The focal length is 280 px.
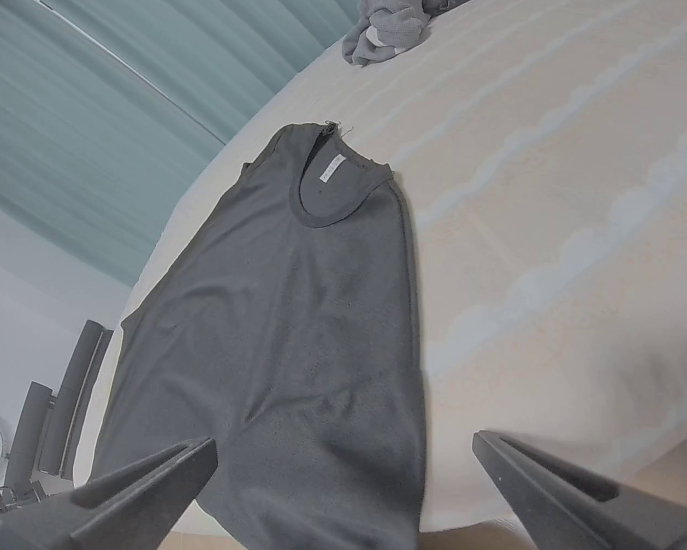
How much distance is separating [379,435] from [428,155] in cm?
17.9

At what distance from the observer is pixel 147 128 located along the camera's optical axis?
1366 mm

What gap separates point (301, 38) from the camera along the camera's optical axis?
122.0cm

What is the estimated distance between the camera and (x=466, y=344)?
0.352 feet

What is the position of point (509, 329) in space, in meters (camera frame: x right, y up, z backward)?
(0.065, -0.020, -0.099)

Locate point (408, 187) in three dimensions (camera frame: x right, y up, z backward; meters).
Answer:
(0.044, 0.059, -0.186)

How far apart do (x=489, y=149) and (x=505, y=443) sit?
0.159 m

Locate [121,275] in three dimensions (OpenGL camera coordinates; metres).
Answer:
(-1.960, 0.034, -2.096)

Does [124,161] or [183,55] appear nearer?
[183,55]

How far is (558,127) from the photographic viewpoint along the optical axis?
12.8 cm

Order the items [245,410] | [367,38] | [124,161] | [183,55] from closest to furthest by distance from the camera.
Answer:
[245,410]
[367,38]
[183,55]
[124,161]

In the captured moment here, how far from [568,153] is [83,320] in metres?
2.756

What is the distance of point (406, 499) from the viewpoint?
8.6cm

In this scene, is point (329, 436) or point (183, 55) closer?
point (329, 436)

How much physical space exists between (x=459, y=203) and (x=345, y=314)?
88 millimetres

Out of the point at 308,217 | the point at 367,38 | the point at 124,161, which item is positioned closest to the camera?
the point at 308,217

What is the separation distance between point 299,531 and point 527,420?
0.369ft

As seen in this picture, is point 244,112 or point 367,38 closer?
point 367,38

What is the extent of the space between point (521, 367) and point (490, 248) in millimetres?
57

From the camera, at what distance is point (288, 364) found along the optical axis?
160mm

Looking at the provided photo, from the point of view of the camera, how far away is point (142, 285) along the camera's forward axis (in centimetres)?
78.1

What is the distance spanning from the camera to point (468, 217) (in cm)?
14.1

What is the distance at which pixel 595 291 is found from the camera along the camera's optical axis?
84 mm
